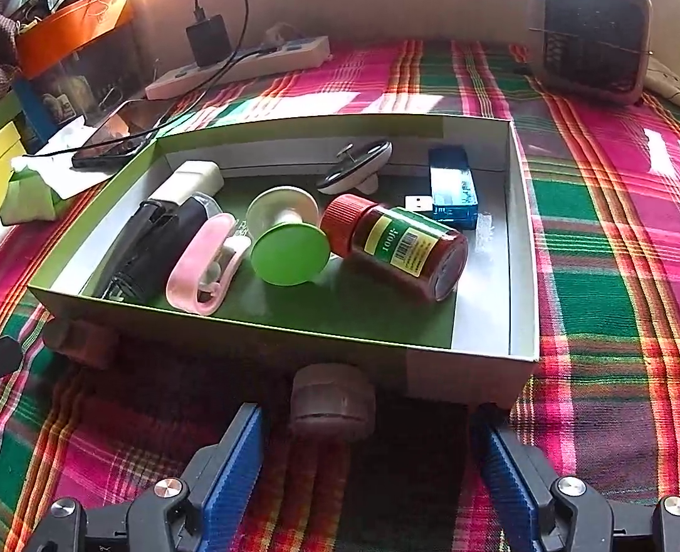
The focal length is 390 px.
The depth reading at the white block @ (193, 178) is 8.7 inches.
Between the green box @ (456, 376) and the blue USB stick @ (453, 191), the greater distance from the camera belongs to the blue USB stick.
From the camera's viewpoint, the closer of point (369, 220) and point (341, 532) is point (341, 532).
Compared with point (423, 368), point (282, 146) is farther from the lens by 4.7 inches.
